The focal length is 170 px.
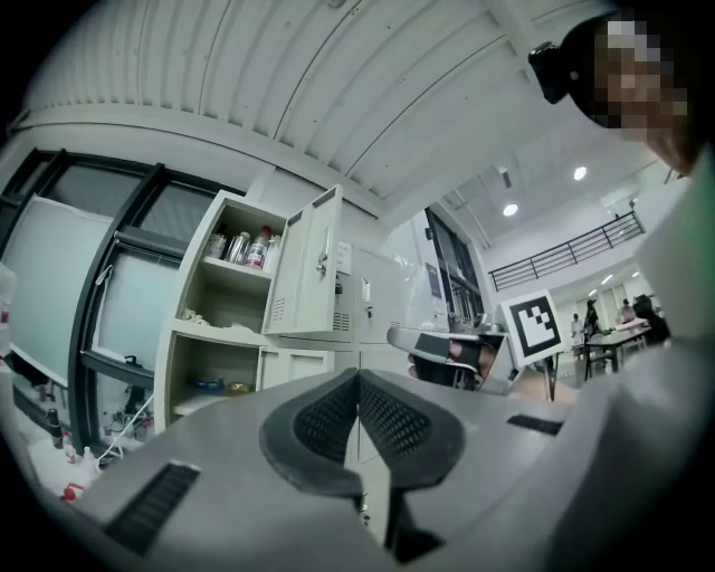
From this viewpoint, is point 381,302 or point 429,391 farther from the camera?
point 381,302

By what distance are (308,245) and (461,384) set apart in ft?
1.50

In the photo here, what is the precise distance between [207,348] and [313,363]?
65.5 centimetres

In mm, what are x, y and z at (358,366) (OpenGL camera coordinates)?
(6, -297, -574)

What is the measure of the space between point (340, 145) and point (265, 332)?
1.52 m

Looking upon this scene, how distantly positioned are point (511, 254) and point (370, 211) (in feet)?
19.91

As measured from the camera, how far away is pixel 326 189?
1447 mm

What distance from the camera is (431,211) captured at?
13.401 ft

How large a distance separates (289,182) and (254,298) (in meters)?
1.02

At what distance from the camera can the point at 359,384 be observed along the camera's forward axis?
10.0 centimetres

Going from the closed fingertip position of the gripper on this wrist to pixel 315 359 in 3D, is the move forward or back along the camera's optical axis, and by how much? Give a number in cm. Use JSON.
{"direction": "forward", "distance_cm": 20.4}

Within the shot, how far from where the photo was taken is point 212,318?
0.64 m

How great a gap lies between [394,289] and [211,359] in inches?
36.80

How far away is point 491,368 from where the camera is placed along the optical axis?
11.9cm

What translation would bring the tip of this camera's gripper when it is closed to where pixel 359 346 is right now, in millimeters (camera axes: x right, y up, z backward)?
(3, -178, -498)

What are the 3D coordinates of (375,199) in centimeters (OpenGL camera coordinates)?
(20.7, 90.3, -166.3)

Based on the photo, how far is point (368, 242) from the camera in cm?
153.1

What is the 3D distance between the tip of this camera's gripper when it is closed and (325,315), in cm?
21.6

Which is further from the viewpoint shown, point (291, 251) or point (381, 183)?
point (381, 183)

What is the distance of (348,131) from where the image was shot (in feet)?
3.52

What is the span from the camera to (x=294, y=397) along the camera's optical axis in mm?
68

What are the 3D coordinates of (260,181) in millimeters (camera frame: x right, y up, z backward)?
(-703, 764, -1034)

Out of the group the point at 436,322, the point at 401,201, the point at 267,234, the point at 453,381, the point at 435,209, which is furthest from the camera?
the point at 435,209

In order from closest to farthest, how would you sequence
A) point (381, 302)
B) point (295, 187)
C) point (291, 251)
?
point (291, 251)
point (381, 302)
point (295, 187)

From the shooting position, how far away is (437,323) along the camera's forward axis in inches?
72.69

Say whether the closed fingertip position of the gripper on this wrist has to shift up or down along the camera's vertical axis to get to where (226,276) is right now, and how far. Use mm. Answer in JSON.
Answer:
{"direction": "up", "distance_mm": 84}

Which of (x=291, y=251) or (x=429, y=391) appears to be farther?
(x=291, y=251)
